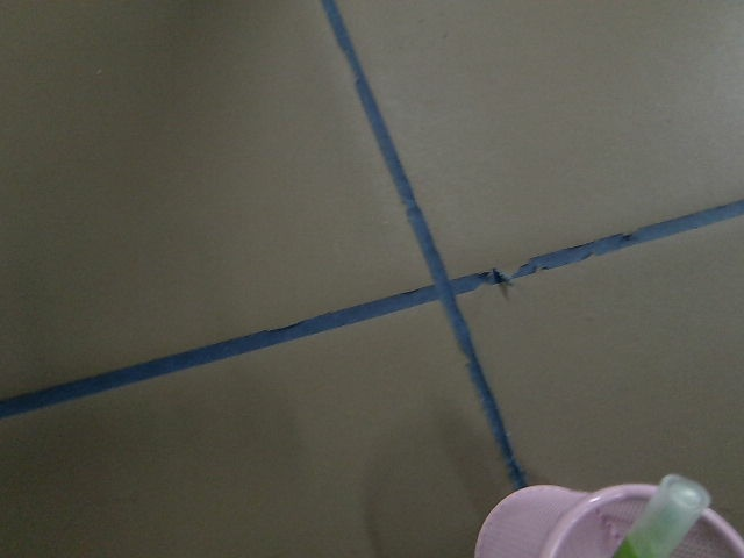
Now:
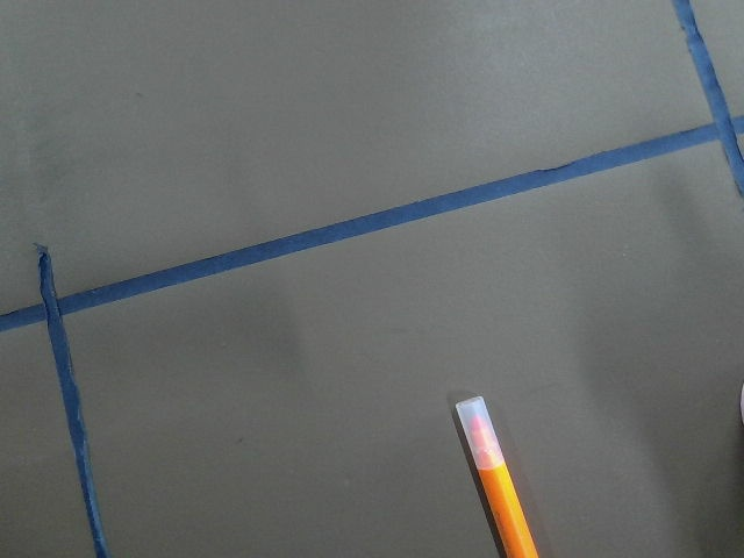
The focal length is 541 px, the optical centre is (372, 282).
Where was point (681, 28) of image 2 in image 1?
[404, 202]
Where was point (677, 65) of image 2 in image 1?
[400, 233]
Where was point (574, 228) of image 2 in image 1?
[300, 387]
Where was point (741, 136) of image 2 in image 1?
[459, 296]
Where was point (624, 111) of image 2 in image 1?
[351, 274]
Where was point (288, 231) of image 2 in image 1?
[1, 397]
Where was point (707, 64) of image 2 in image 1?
[427, 232]
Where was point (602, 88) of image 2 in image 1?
[331, 254]
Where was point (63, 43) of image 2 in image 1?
out of view
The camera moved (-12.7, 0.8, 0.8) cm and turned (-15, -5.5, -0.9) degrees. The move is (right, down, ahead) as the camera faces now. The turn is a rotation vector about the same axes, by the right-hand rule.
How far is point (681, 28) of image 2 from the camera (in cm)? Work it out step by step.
Same point in image 1: (404, 202)
Lens distortion: small
Without the rotation = (404, 202) rotated by (15, 5.5, 0.9) degrees = (464, 47)
Shift in x = 464 - 681 = -217 px
Pixels from centre = 464 - 372 = 92 px
Depth = (focal length × move right - pixels from centre × move ahead) / shift = (541 × (-12.7) - 92 × 0.8) / (-217) = (-6870.7 - 73.6) / (-217) = -6944.3 / (-217) = 32.0 cm
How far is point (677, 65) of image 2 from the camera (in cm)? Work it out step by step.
Same point in image 1: (400, 233)
Lens distortion: small
Without the rotation = (400, 233) rotated by (15, 5.5, 0.9) degrees = (458, 83)
Shift in x = 458 - 677 = -219 px
Pixels from centre = 458 - 372 = 86 px
Depth = (focal length × move right - pixels from centre × move ahead) / shift = (541 × (-12.7) - 86 × 0.8) / (-219) = (-6870.7 - 68.8) / (-219) = -6939.5 / (-219) = 31.7 cm
